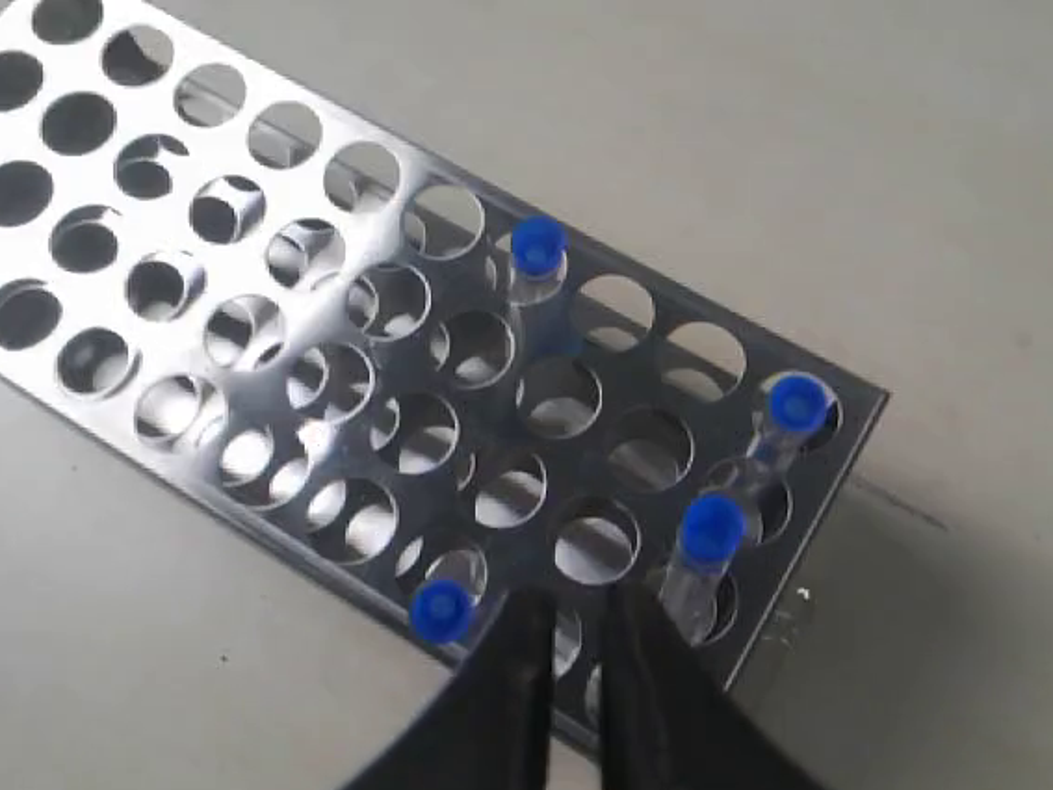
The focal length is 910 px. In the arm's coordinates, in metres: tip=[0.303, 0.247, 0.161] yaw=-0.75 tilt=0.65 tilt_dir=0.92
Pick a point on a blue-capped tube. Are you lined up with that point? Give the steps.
Blue-capped tube: pixel (712, 530)
Where the gripper would land if it went straight down: (611, 667)
Offset right in the picture ≈ 0.022 m
Offset up in the picture ≈ 0.023 m
Picture right, in the arm's axes = (cos(yaw), sin(yaw)) = (cos(-0.75), sin(-0.75)) = (0.732, -0.682)
Picture up, in the arm's axes = (-sin(yaw), cos(yaw)) = (0.682, 0.732)
Move = offset right × picture right + offset up × picture up = 0.022 × (0.732, -0.682) + 0.023 × (0.682, 0.732) = (0.032, 0.002) m
Target = tip + move = (0.303, 0.247) + (0.032, 0.002) = (0.335, 0.249) m
Distance to move = √(0.032² + 0.002²) = 0.032 m
Lined up (within 0.02 m)? 0.032 ≥ 0.02, so no
